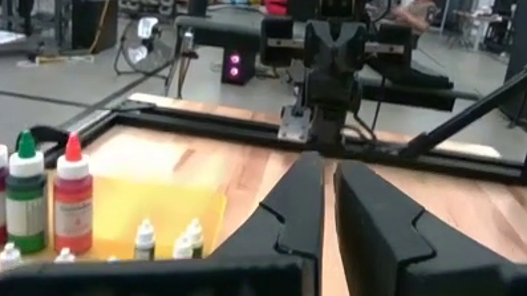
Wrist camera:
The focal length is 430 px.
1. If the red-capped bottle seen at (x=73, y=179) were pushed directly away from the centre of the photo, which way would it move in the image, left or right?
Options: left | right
left
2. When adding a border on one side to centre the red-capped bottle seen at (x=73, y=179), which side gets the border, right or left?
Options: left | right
left
